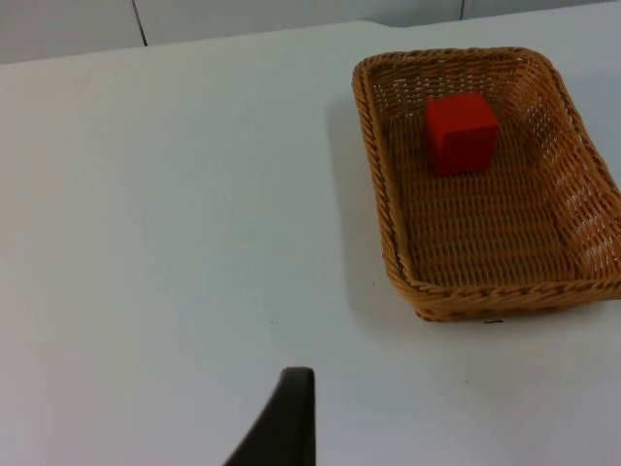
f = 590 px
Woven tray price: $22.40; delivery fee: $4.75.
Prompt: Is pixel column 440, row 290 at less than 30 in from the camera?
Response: Yep.

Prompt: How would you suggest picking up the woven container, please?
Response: Grip its rim and keep it level.

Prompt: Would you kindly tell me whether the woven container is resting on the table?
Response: Yes, it is.

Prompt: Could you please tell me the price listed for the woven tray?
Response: $22.40

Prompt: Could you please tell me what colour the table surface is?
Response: The table surface is white.

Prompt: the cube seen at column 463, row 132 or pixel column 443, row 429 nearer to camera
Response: Pixel column 443, row 429.

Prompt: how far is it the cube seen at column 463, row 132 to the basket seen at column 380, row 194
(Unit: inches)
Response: 3.9 in.

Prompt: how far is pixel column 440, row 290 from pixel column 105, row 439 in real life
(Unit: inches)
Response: 9.6 in.

